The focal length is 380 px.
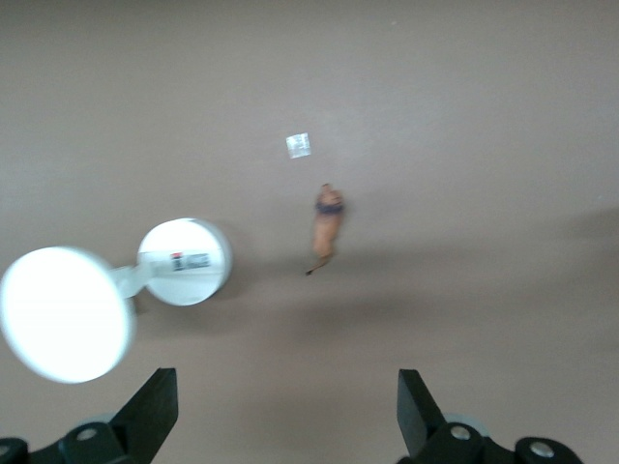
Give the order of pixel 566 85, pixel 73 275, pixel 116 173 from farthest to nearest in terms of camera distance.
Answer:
pixel 116 173 → pixel 566 85 → pixel 73 275

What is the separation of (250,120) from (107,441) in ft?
1.483

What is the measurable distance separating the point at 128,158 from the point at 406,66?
1.294 ft

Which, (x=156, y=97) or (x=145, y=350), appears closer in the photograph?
(x=156, y=97)

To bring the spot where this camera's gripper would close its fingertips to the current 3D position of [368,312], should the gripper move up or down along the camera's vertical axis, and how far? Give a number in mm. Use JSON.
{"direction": "down", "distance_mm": 45}

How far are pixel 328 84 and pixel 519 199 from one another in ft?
0.951

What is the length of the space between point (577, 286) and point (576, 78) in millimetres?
265

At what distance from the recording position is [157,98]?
50.5 cm

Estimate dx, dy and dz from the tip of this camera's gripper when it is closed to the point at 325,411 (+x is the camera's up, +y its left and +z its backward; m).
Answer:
(-0.196, -0.029, -0.386)

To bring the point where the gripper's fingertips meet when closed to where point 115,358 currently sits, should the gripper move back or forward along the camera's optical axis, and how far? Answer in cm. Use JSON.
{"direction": "forward", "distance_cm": 14.3}

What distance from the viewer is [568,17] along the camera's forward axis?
1.472 ft

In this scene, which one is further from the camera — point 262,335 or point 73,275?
point 262,335

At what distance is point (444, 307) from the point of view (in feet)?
1.682

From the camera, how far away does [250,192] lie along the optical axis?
20.22 inches

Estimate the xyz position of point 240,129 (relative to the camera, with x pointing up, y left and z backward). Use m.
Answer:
(0.144, 0.097, -0.502)

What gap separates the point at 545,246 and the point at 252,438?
19.69 inches

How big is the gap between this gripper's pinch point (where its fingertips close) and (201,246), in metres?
0.367

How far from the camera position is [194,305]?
54.5 centimetres

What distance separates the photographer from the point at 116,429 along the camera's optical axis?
0.112m

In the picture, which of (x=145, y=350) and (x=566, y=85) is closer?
(x=566, y=85)

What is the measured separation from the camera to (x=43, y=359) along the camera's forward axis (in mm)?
318

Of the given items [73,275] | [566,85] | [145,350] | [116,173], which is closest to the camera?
[73,275]

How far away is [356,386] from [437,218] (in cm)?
26.5

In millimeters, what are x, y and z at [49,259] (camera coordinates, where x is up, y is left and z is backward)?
(-19, 213, -301)

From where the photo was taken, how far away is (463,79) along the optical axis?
0.469 meters

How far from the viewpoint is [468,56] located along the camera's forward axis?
1.523 feet

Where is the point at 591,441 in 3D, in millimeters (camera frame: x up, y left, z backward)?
(-287, -390, -522)
